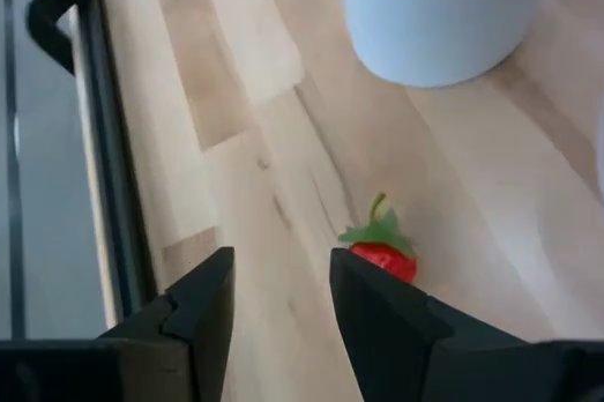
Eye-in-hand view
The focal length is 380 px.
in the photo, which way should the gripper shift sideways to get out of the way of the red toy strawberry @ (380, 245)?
Left.
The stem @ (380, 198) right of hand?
Yes.
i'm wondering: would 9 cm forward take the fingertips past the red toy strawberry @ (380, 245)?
Yes.
